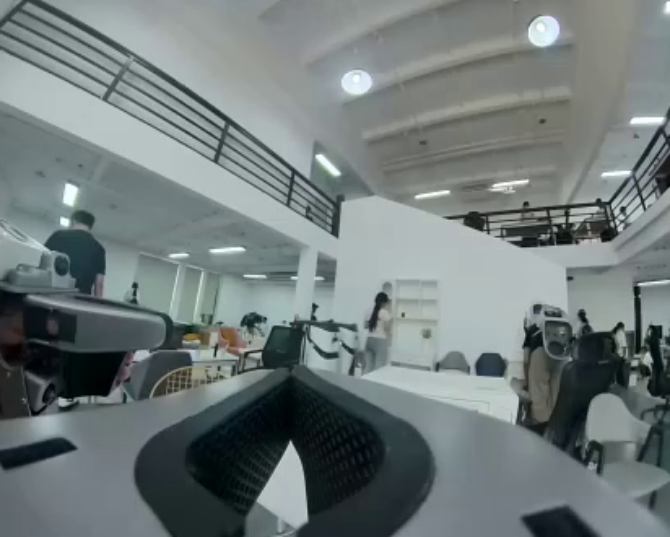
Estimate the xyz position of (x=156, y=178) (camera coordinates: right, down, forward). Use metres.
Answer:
(-1.901, -0.967, 2.095)

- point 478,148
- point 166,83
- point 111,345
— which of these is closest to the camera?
point 111,345

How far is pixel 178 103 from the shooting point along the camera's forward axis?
89.04 inches

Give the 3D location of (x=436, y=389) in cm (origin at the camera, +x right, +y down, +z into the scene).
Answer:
(28.1, 32.8, 63.1)

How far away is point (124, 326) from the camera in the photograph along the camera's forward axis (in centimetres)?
12.5

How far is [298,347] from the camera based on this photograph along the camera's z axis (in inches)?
136.01

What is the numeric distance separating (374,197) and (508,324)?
3.40 meters

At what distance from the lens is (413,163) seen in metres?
7.78

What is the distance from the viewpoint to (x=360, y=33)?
3494 millimetres

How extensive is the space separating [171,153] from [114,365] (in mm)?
2848

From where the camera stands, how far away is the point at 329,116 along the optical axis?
5.34 m

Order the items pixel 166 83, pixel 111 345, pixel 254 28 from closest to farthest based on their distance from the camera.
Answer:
1. pixel 111 345
2. pixel 166 83
3. pixel 254 28

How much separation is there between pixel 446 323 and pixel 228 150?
4326mm

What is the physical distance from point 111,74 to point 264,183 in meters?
2.69

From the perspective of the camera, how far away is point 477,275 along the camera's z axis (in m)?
3.91

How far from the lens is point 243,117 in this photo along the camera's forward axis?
10.741 feet

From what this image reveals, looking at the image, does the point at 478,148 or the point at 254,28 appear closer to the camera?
the point at 254,28

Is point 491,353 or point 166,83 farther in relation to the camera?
point 491,353

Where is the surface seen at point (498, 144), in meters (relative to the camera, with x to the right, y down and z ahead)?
(4.852, -3.429, 6.105)

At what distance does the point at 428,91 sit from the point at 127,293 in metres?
9.33

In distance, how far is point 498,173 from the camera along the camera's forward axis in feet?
24.20

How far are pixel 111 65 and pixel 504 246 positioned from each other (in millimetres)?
6094

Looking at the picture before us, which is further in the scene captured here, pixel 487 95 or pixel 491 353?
pixel 487 95
